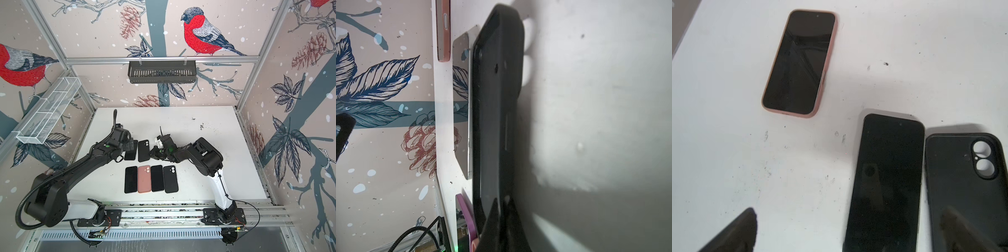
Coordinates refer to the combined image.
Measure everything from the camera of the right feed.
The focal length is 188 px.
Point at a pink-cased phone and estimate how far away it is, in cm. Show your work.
Pixel: (799, 62)
Opposite edges: (787, 114), (812, 10)
Size in the image = sqrt((812 - 787)^2 + (114 - 10)^2) = 107 px
Physical size: about 14.8 cm
Distance from the camera = focal length * physical size / size in the image = 188 * 14.8 / 107 = 26.0 cm
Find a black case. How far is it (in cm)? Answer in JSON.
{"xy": [963, 192], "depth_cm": 19.5}
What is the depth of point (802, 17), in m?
0.276
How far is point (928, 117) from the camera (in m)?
0.226
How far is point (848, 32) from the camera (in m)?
0.274
